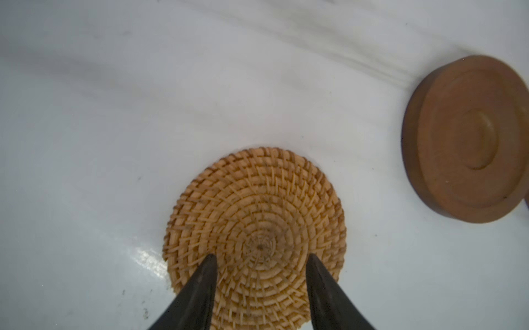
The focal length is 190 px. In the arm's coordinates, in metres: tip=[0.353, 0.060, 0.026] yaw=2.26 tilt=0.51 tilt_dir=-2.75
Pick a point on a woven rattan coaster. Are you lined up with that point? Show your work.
Woven rattan coaster: at (255, 211)
Spot straight below the gripper: (255, 254)
Gap right in the image ≈ -0.001 m
Gap up in the image ≈ 0.024 m
Image right, in the arm's axes = (cos(yaw), sin(yaw)) = (cos(2.26), sin(2.26)) = (-0.636, 0.772)
Image up, in the arm's axes = (-sin(yaw), cos(yaw)) = (-0.772, -0.636)
Move = gap right × image right + gap up × image up = -0.001 × (-0.636, 0.772) + 0.024 × (-0.772, -0.636) = (-0.018, -0.016) m
Goal = tip + move = (0.353, 0.060) + (-0.018, -0.016) = (0.335, 0.044) m
Distance to move = √((-0.018)² + (-0.016)²) = 0.024 m
Lined up (within 0.02 m)? 0.024 ≥ 0.02, so no
